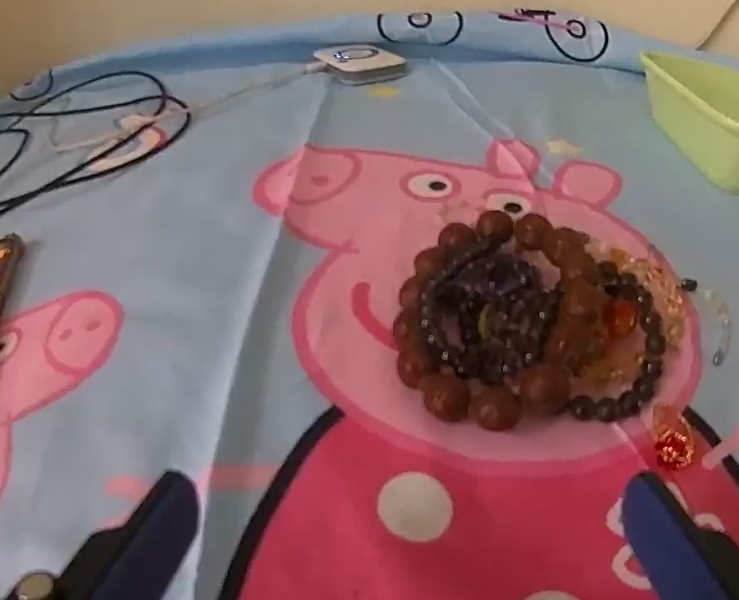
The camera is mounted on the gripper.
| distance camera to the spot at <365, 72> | 40.8 centimeters |
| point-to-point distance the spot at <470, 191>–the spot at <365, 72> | 19.9 centimeters |
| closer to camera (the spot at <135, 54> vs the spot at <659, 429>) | the spot at <659, 429> |
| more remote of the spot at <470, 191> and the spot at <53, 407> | the spot at <470, 191> |
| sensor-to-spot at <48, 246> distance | 26.6 centimeters |
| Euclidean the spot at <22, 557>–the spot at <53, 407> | 6.5 centimeters |
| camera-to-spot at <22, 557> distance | 13.6 centimeters |
